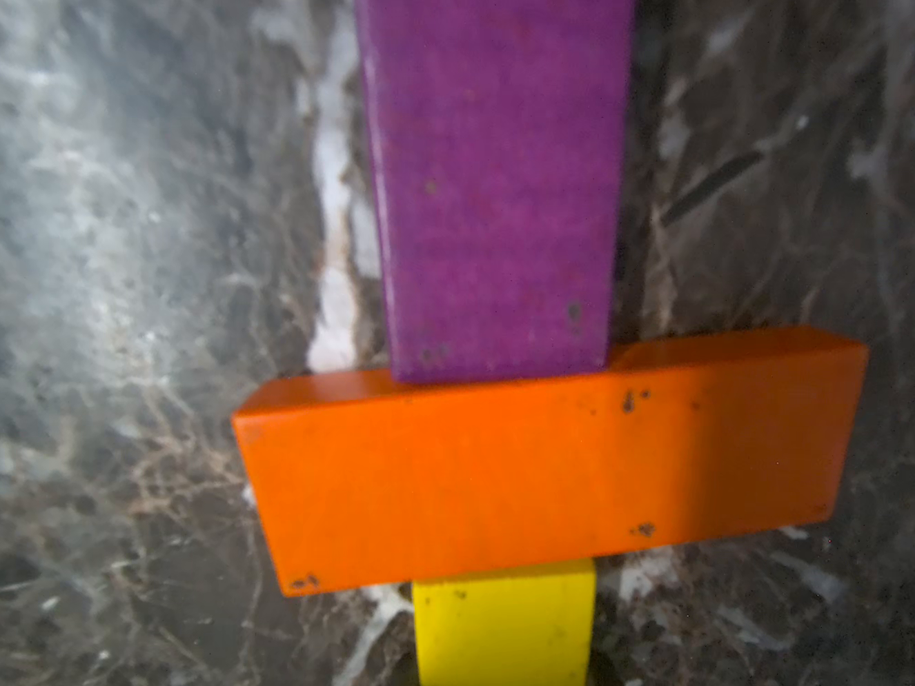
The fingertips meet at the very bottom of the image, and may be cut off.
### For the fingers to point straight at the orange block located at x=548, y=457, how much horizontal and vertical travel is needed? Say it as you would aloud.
Right by seven millimetres, up by fifty-two millimetres

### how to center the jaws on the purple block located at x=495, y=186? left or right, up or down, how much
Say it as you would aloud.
Left by one millimetre, up by eighty-five millimetres

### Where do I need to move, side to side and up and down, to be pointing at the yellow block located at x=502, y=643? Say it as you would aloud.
Right by one millimetre, up by twenty millimetres

